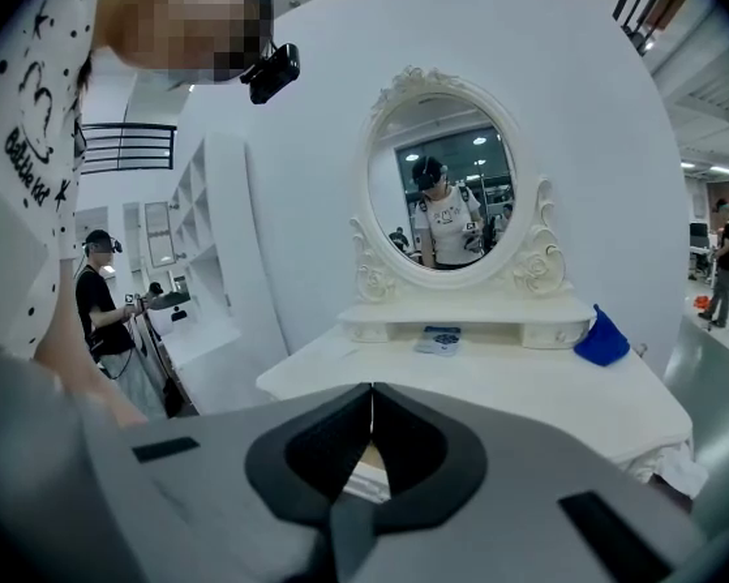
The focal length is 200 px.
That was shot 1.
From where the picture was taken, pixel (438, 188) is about 20.7 inches away.
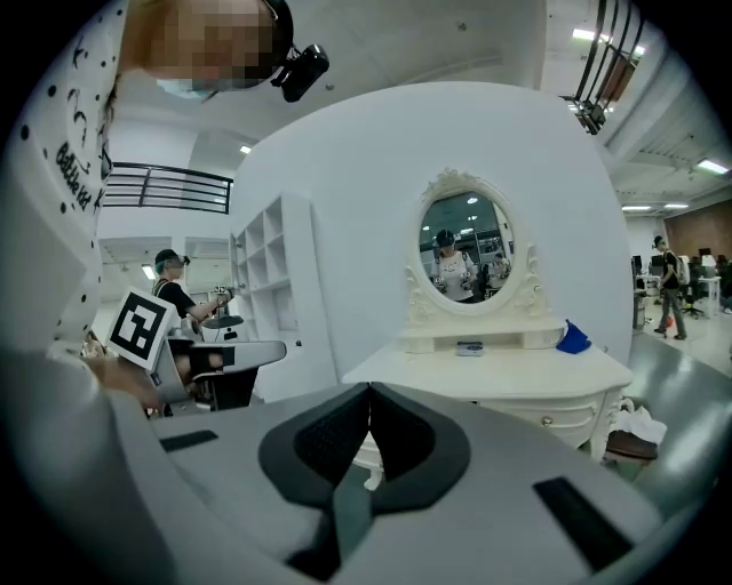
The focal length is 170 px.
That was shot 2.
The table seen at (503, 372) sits 17.9 inches from the camera.
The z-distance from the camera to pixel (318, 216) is 47.7 inches.
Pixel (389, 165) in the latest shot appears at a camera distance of 34.2 inches.
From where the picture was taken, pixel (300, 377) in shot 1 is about 20.1 inches away.
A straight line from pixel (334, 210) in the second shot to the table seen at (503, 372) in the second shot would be 50.0 inches long.
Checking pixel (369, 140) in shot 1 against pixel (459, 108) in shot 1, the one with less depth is pixel (459, 108) in shot 1.
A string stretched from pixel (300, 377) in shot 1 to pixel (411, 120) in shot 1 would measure 32.8 inches.
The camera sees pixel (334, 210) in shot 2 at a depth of 44.2 inches.
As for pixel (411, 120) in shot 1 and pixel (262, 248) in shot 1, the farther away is pixel (262, 248) in shot 1.
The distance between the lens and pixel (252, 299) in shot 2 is 55.6 inches.
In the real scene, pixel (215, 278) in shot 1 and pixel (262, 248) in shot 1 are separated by 28.2 inches, point to point.
